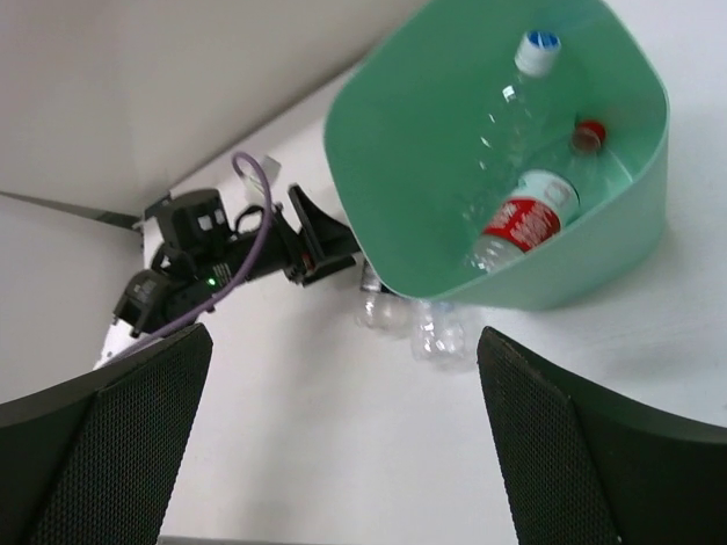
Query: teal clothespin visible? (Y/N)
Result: N
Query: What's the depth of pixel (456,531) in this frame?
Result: 52.2 cm
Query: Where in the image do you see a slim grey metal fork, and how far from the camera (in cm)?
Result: The camera can't see the slim grey metal fork from here.
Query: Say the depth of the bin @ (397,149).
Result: 42.2 cm
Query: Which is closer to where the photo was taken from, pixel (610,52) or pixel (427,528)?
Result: Pixel (610,52)
